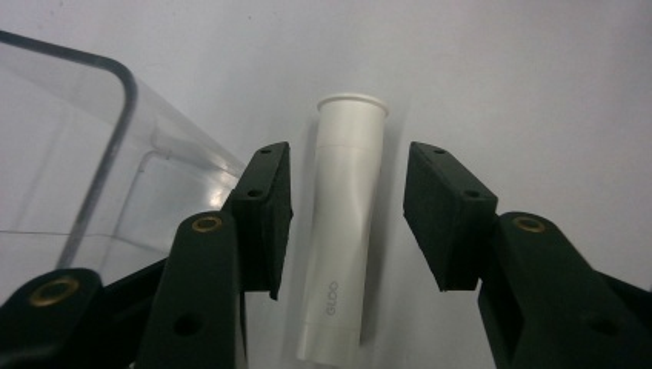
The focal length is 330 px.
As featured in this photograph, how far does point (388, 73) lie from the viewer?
14.2 centimetres

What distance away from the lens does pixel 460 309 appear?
0.121 m

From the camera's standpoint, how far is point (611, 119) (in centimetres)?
12.9

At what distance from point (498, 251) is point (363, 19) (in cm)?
11.9

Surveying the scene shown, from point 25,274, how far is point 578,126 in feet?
0.770

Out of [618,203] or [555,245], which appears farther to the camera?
[618,203]

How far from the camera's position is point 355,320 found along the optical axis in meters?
0.106

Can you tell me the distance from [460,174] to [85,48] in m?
0.181

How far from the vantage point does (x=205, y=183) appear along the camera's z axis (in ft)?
0.459

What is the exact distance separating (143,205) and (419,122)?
4.74 inches

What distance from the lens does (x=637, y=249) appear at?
119 millimetres

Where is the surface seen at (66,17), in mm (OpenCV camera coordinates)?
(-129, -83, 165)

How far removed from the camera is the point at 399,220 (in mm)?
129

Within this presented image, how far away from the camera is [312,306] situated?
0.348ft

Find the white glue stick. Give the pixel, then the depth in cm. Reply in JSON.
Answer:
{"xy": [342, 239], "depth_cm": 10.8}

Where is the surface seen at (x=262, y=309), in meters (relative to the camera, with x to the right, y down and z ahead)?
(-0.024, 0.048, 0.128)

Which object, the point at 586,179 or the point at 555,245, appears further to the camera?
the point at 586,179

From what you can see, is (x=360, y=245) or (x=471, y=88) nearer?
(x=360, y=245)
